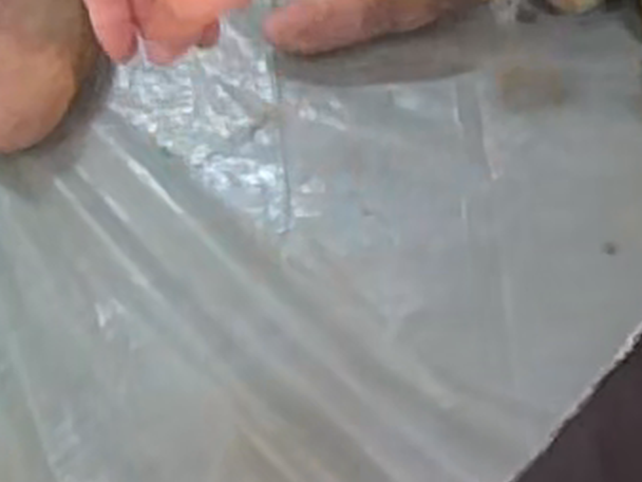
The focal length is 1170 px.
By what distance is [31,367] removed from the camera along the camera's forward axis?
2.218 feet

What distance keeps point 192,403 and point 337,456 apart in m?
0.088

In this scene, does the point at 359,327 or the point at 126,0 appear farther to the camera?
the point at 359,327

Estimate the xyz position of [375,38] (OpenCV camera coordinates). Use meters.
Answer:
(0.035, -0.131, 0.759)

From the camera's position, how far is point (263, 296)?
69.9 cm

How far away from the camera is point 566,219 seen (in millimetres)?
717

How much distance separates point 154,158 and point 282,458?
0.212 metres

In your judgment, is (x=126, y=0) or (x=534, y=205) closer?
(x=126, y=0)

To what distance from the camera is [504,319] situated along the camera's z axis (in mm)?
694

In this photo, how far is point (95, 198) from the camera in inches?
28.63

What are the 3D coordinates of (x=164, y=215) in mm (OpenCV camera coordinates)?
(-98, -16, 723)

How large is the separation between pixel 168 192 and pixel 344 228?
4.47 inches

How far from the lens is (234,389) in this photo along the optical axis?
0.672m

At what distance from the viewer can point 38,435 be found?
0.656 meters

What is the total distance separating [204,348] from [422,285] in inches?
5.34

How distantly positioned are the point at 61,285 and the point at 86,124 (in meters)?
0.114

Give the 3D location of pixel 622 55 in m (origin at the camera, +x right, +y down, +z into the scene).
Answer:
(0.196, -0.121, 0.768)

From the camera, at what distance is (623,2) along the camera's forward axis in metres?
0.771

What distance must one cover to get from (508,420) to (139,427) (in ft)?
0.681

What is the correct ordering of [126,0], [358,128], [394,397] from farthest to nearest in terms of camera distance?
[358,128]
[394,397]
[126,0]

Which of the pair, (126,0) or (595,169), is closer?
(126,0)

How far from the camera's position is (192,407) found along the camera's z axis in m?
0.666

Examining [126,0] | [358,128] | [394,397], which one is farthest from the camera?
[358,128]
